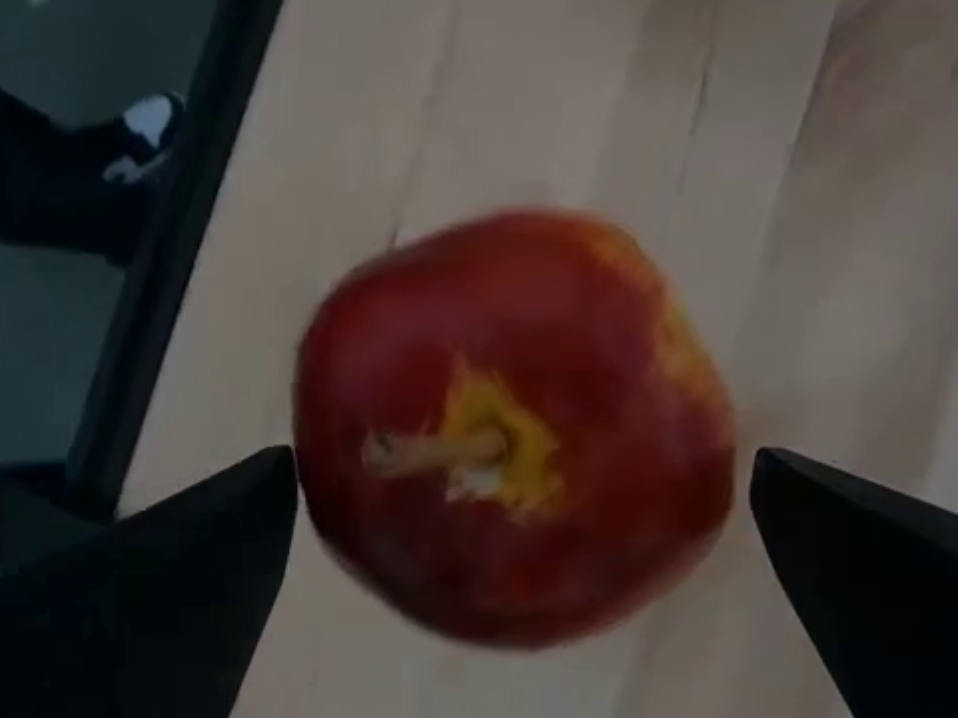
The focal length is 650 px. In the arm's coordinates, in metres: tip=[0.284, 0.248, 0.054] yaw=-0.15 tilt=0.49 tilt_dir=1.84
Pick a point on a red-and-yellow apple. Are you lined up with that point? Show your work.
Red-and-yellow apple: at (509, 423)
Where the gripper would land: (532, 474)
Error right in the picture ≈ 0.000 m
Error up in the picture ≈ 0.009 m
Picture right, in the arm's axes = (cos(yaw), sin(yaw)) = (cos(-0.15), sin(-0.15)) = (0.989, -0.149)
Picture up, in the arm's axes = (-sin(yaw), cos(yaw)) = (0.149, 0.989)
Move = error right · picture right + error up · picture up = 0.000 · (0.989, -0.149) + 0.009 · (0.149, 0.989) = (0.001, 0.009) m
Goal = tip + move = (0.284, 0.248) + (0.001, 0.009) = (0.285, 0.257) m
Length of the move = √(0.001² + 0.009²) = 0.009 m
Lined up (within 0.02 m)? 0.009 < 0.02, so yes
